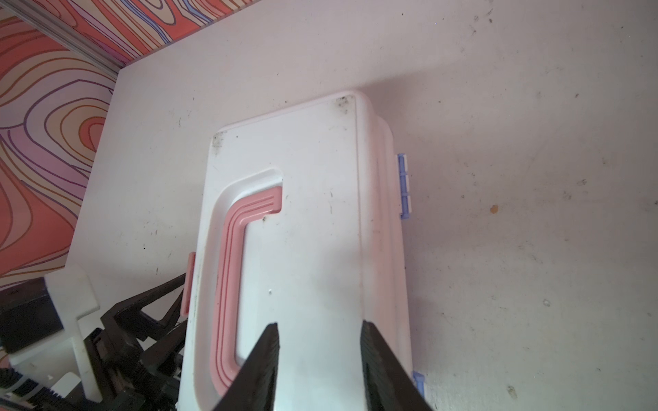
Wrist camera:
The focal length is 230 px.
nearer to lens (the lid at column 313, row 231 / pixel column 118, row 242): lid at column 313, row 231
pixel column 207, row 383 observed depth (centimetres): 15.3
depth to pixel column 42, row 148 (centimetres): 53.7
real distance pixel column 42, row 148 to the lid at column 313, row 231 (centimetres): 76.4
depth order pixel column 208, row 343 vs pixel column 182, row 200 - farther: pixel column 182, row 200
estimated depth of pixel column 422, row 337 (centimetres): 21.1
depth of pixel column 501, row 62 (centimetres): 23.5
